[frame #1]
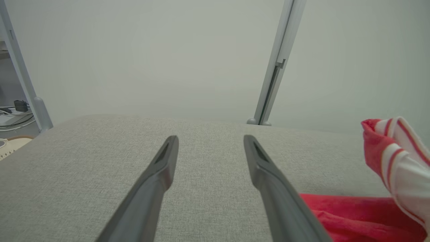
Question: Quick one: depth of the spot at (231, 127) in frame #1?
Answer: 39.8 centimetres

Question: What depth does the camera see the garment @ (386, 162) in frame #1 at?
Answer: 15.0 centimetres

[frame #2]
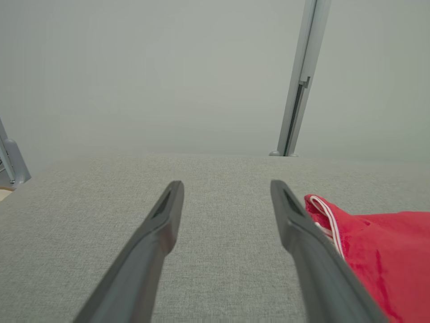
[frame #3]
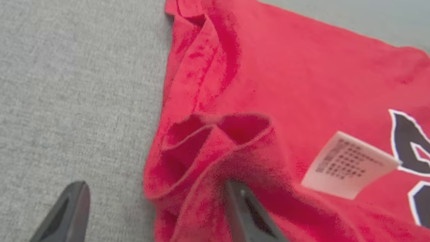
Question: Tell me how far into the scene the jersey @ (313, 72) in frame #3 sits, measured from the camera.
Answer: 25.1 centimetres

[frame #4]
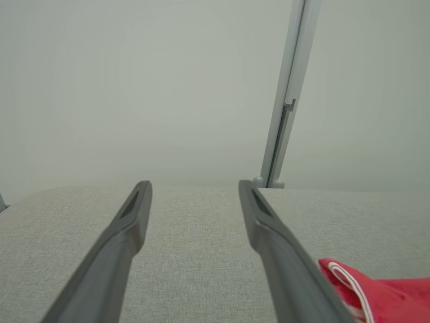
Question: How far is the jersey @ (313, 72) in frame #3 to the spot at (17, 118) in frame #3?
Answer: 18.9 centimetres

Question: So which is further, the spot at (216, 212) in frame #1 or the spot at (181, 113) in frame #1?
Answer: the spot at (181, 113) in frame #1

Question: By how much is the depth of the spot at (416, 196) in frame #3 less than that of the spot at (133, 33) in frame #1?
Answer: 38.5 centimetres

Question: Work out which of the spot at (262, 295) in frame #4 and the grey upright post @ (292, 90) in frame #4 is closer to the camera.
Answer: the spot at (262, 295) in frame #4

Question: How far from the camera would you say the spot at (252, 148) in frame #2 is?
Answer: 81.3 centimetres

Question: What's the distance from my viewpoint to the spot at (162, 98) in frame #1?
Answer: 71.0 centimetres

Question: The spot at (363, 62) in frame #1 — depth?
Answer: 61.7 centimetres

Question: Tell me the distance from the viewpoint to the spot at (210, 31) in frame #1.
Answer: 58.8 centimetres

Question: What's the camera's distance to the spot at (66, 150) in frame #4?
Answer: 70.1 centimetres

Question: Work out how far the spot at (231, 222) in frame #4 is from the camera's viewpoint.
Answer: 32.7 centimetres

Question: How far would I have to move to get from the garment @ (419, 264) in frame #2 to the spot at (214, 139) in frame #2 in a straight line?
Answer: 67.1 centimetres

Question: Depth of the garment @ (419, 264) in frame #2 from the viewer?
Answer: 18.5 centimetres

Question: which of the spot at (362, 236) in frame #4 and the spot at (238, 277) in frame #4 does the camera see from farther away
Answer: the spot at (362, 236) in frame #4

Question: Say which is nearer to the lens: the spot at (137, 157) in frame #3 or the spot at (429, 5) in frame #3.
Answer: the spot at (137, 157) in frame #3

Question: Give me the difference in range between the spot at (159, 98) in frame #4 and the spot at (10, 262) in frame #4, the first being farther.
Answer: 42.4 centimetres

